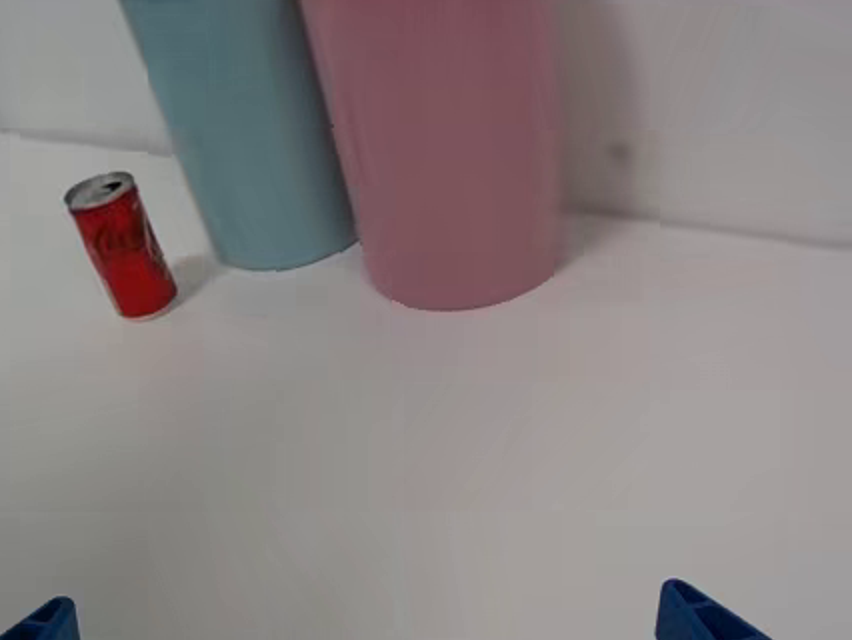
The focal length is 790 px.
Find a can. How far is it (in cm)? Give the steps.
Pixel: (123, 245)
Endpoints: (93, 176), (152, 316)
Apparent span = √((152 - 93)² + (316 - 176)²) = 152 px
True span ≈ 11.3 cm
Depth = focal length · true span / apparent span = 790 · 11.3 / 152 = 58.7 cm
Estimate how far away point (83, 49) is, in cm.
85.5
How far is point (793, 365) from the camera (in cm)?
44.8
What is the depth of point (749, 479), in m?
0.392
